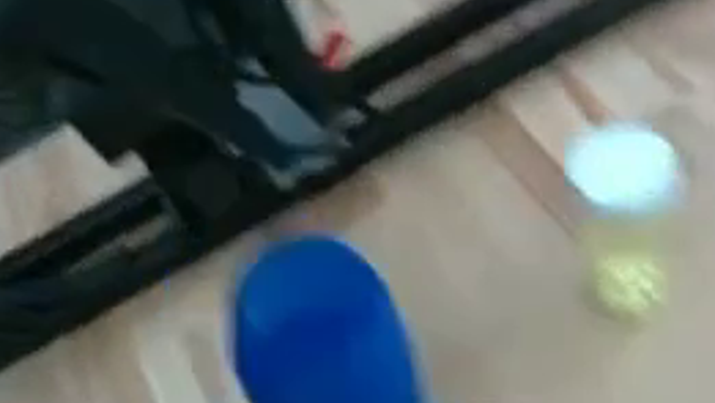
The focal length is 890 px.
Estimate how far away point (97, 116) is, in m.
0.444
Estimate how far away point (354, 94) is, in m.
0.551
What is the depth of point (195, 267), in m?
0.544
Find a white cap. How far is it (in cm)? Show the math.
Position in the image: (620, 163)
Edge pixels: (565, 169), (680, 169)
Span in the image = 680 − 565 = 115 px
True span ≈ 2.8 cm
Distance = focal length × true span / span in the image = 890 × 2.8 / 115 = 21.7 cm
